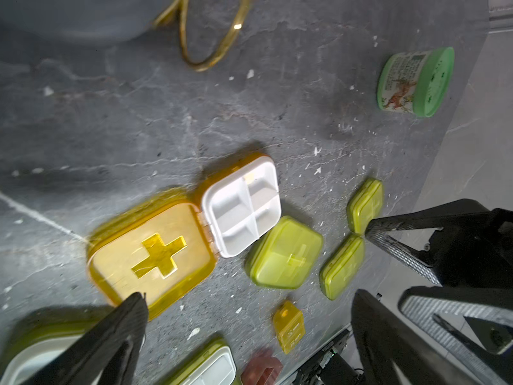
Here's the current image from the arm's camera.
With a forward move of 40 centimeters, do the fingertips end up short of where they'd be level with the green-lidded jar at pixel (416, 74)?
No.
Can you tell me whether moving the gripper 24 centimeters forward would leave its fingertips short of the translucent yellow-green lid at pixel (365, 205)?
No.
Which way sideways should the translucent yellow-green lid move so that it sits halfway across the photo horizontally?
Left.
Say left or right: where is the gripper relative to the green-lidded jar in the picture?
Left.
Considering only the image's vertical axis, to reach the green-lidded jar, which way does the translucent yellow-green lid need to move?
Up.
